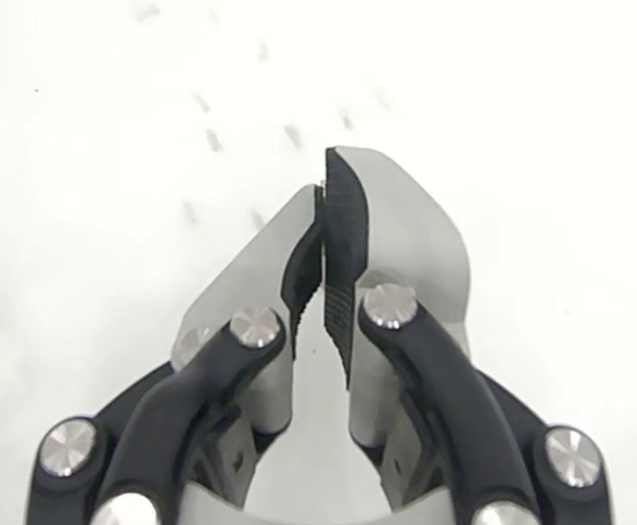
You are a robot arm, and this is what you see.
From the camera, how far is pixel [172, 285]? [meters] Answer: approximately 0.155 meters
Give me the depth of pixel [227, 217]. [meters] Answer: approximately 0.157 meters
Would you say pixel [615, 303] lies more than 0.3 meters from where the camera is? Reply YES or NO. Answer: NO
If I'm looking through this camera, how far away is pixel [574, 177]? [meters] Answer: approximately 0.162 meters
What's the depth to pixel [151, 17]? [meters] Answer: approximately 0.159 meters
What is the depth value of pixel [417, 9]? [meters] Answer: approximately 0.163 meters
